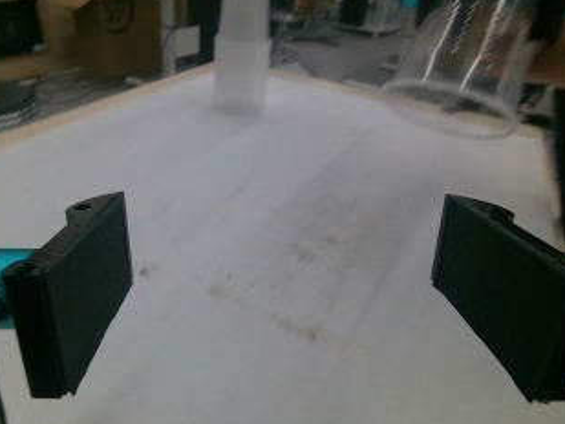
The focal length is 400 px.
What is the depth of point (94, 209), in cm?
9.1
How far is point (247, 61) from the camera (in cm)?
49.0
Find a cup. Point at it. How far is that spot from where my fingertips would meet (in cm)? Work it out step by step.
Where the fingertips would meet: pixel (280, 238), depth: about 11.4 cm
Cup: pixel (452, 90), depth: about 18.6 cm
Ahead = object depth - fingertip depth = 18.6 - 11.4 = 7.2 cm
Right of the fingertips: about 8.7 cm
Down from the fingertips: about -6.5 cm
Distance = sqrt(ahead^2 + right^2 + down^2) = sqrt(7.2^2 + 8.7^2 + (-6.5)^2) = 13.0 cm
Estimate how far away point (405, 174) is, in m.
0.423
